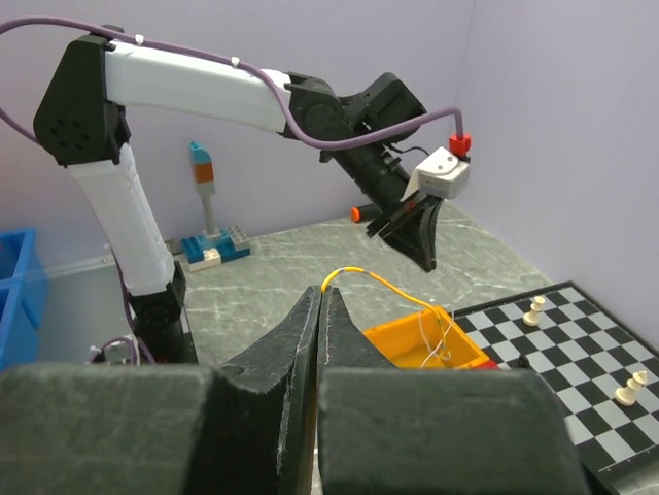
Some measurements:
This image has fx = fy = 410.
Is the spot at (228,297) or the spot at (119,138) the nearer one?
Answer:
the spot at (119,138)
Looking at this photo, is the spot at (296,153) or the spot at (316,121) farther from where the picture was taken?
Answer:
the spot at (296,153)
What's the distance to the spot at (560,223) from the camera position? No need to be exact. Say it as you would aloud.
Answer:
eighty-one centimetres
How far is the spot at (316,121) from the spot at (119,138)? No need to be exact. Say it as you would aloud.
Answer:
twenty-two centimetres
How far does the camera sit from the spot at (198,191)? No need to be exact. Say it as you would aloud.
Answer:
seventy-seven centimetres
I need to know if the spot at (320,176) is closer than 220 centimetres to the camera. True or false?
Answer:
true
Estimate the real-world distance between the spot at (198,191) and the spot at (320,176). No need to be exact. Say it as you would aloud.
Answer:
thirty centimetres
